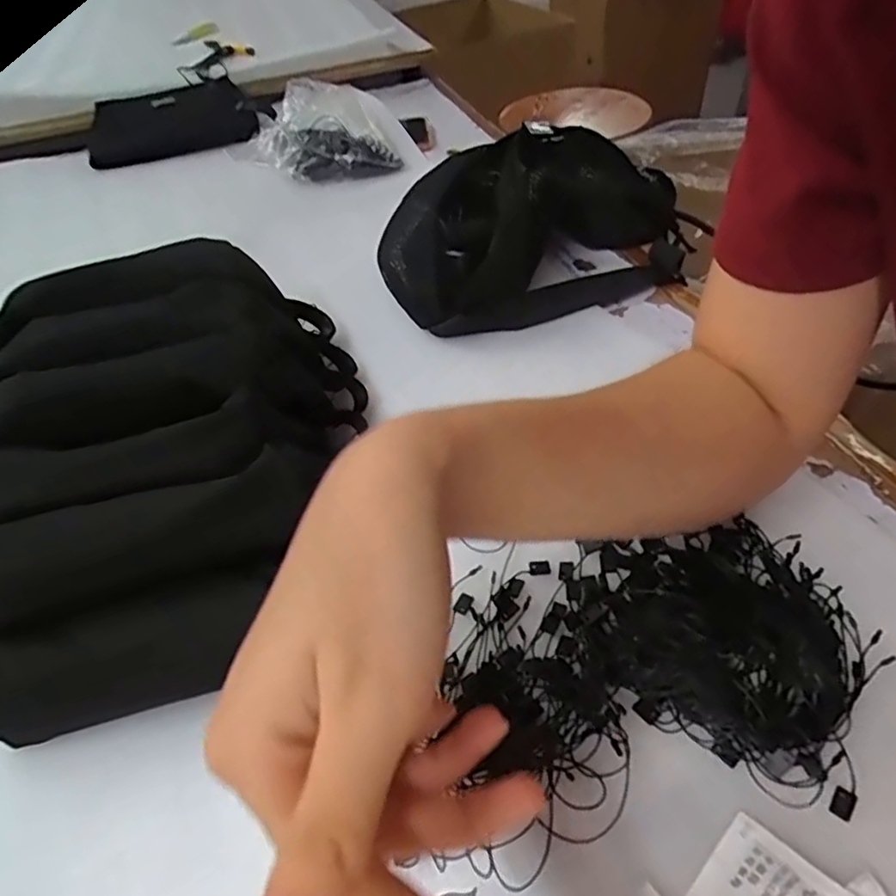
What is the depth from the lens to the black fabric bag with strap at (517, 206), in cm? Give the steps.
Opposite edges: (378, 267), (673, 185)
Actual span parallel to the image plane ≈ 23.2 cm
Span in pixels = √((673 - 378)² + (267 - 185)²) = 306 px
Focal length ≈ 630 px
Distance from the camera = focal length · actual span / span in pixels = 630 · 23.2 / 306 = 47.8 cm
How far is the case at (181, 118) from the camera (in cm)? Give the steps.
Opposite edges: (86, 141), (269, 104)
Actual span parallel to the image plane ≈ 20.1 cm
Span in pixels = √((269 - 86)² + (141 - 104)²) = 187 px
Distance from the camera = focal length · actual span / span in pixels = 630 · 20.1 / 187 = 67.7 cm
